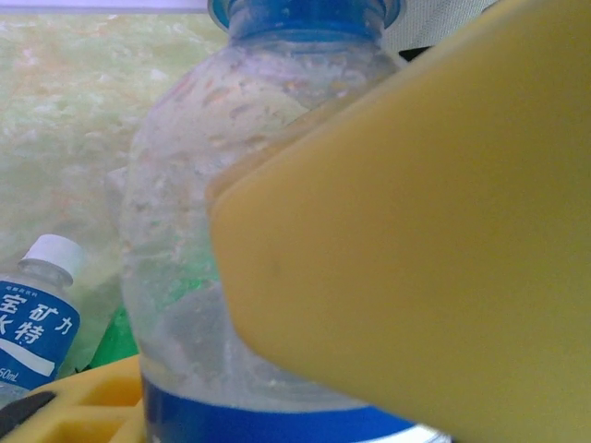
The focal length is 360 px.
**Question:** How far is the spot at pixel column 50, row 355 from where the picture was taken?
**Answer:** Roughly 0.196 metres

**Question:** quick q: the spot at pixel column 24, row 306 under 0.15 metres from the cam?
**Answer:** Nope

